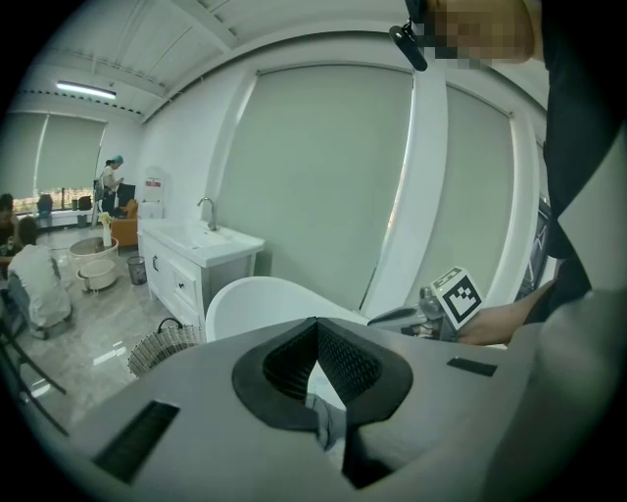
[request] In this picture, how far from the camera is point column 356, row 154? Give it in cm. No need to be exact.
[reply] 96
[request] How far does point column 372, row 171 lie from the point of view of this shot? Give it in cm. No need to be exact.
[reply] 95
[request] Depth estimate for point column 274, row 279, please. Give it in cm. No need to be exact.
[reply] 91
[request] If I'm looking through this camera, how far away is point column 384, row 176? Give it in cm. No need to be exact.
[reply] 93
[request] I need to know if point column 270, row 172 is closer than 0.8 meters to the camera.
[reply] Nope.
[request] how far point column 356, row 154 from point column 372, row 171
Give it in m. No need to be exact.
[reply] 0.18
